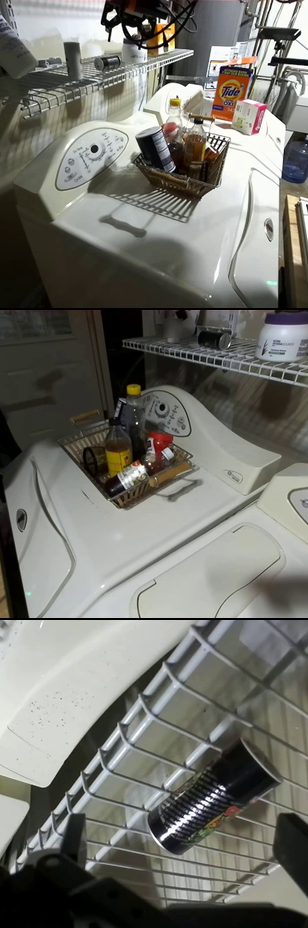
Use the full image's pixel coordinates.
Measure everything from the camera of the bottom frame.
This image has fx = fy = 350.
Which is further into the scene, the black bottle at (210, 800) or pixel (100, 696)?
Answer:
Pixel (100, 696).
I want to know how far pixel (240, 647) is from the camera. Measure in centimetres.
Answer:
Roughly 20.5 cm.
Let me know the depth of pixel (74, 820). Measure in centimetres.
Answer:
Roughly 14.2 cm.
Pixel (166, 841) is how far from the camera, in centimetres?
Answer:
Roughly 25.6 cm.
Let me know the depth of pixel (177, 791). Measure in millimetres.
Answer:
Roughly 257 mm.
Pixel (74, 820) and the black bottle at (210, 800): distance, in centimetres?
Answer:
Roughly 11.8 cm.
